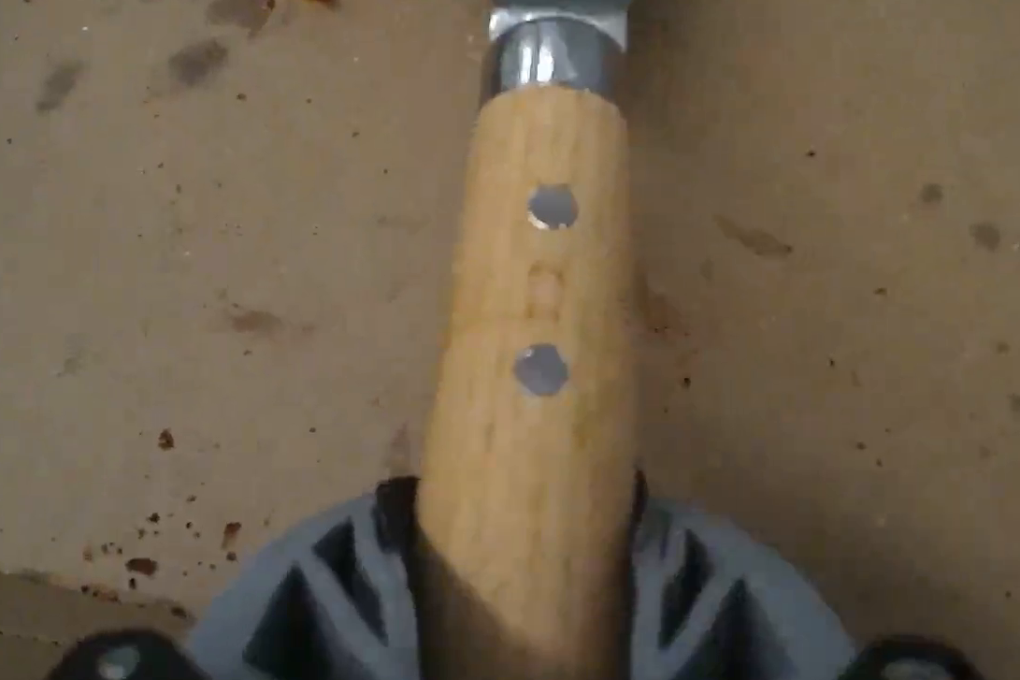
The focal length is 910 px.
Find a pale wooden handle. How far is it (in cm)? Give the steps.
Position in the image: (530, 473)
Edge pixels: (418, 507), (630, 517)
Size in pixels = sqrt((630 - 418)^2 + (517 - 507)^2) = 212 px
Physical size: about 2.4 cm
Distance = focal length * physical size / size in pixels = 910 * 2.4 / 212 = 10.3 cm
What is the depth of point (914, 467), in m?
0.167
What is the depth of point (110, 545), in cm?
16.4
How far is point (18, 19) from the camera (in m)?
0.207
